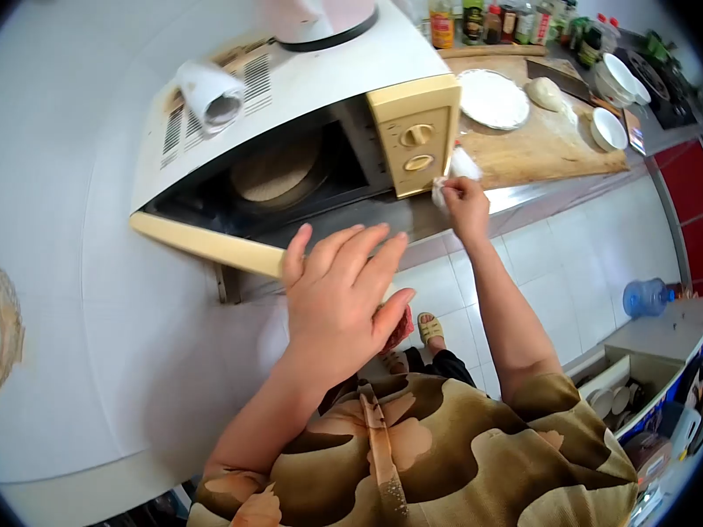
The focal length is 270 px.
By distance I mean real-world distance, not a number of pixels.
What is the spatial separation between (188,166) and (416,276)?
62.62 inches

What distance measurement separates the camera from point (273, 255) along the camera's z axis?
0.24 metres

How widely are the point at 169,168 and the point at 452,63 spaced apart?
688mm

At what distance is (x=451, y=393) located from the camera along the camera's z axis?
251mm

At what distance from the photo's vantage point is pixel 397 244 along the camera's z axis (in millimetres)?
215

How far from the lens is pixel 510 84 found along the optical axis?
18.43 inches

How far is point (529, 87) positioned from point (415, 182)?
467 millimetres

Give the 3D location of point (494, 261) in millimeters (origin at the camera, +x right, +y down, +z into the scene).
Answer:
(204, -2, 347)

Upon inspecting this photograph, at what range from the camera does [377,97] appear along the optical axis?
0.785 feet

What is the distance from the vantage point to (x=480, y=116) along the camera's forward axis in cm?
48.9

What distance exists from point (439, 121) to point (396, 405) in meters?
0.34

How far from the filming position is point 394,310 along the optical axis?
0.23 m

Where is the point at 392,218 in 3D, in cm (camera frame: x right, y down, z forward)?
(8.2, -8.8, 52.7)

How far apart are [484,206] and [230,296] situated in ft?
1.82

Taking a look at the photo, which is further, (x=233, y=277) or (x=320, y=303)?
(x=233, y=277)

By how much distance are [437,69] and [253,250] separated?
27.5 cm

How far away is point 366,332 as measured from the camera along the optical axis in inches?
8.13

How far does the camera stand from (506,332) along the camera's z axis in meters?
0.30

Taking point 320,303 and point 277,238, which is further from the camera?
point 277,238

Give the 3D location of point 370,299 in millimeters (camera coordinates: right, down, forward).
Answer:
(14, 27, 198)
